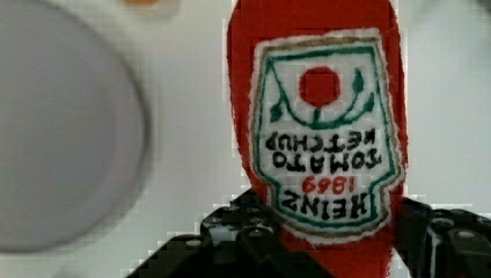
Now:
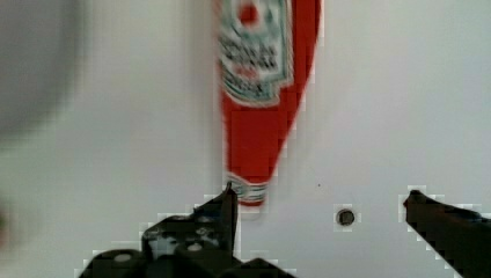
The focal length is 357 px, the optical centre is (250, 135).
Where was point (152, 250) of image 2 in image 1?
on the gripper
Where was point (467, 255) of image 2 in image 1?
on the gripper
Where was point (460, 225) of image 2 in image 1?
on the gripper
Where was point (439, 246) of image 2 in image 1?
on the gripper
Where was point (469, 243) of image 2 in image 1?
on the gripper
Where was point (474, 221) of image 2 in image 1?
on the gripper
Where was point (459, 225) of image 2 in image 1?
on the gripper
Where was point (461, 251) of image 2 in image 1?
on the gripper
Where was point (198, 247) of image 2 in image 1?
on the gripper
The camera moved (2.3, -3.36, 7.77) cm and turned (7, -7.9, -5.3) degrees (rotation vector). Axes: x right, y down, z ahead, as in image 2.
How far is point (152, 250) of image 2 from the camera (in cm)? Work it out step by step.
Match in image 1: it moves with the camera, so can't triangulate
Estimated depth ≈ 10.7 cm
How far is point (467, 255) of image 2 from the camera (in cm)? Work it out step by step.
Match in image 1: it moves with the camera, so can't triangulate
Estimated depth ≈ 12.5 cm
